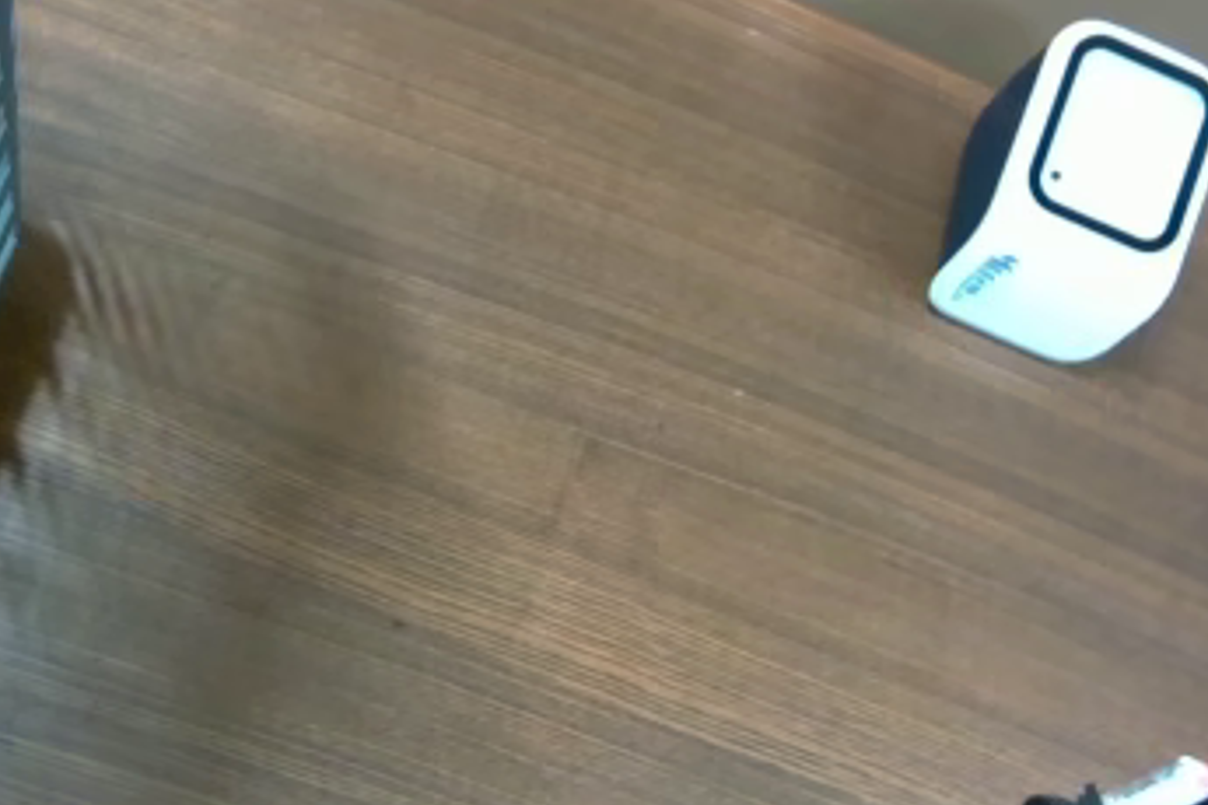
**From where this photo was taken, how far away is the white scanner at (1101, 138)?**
about 0.487 m

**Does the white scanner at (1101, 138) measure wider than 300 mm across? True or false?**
false

